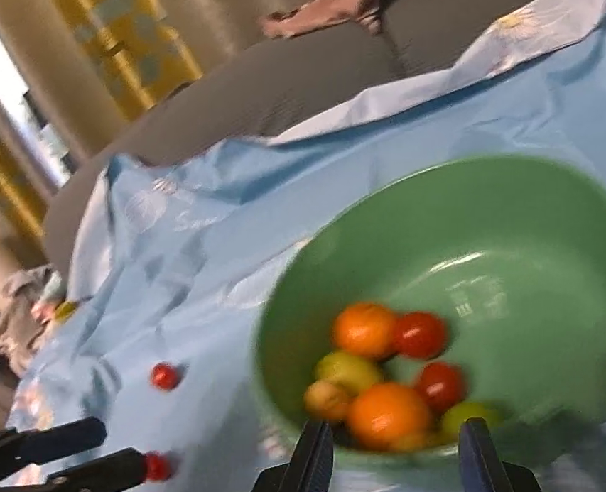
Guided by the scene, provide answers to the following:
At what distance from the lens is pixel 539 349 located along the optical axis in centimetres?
21.1

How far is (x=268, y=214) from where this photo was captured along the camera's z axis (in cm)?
56.8

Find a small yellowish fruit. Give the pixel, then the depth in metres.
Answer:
[328,399], 0.215 metres

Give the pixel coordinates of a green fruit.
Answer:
(469, 412)

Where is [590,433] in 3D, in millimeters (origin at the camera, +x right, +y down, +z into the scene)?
(133, 86, 158)

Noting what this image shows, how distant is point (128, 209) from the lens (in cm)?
69.6

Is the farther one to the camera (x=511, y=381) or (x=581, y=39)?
(x=581, y=39)

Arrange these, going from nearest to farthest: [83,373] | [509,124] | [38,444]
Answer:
[38,444] → [509,124] → [83,373]

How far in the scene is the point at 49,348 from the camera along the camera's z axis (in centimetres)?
68.0

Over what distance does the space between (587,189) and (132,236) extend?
2.132ft

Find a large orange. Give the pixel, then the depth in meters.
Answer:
[389, 416], 0.193 meters

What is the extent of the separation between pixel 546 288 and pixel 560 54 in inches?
14.42

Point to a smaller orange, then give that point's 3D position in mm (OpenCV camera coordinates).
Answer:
(364, 329), at (37, 51, 261)

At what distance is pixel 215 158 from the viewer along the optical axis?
2.042 ft

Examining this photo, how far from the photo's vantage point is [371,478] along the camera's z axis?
0.21 m

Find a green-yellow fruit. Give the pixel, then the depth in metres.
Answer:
(351, 370), 0.241 metres

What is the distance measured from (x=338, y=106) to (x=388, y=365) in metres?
0.43

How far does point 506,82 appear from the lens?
0.49 meters

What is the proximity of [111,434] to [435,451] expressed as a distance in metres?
0.38

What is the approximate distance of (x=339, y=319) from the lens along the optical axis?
27.9 cm

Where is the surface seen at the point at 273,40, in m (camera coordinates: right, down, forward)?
(-0.062, -0.337, 0.662)

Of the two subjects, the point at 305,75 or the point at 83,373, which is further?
the point at 305,75
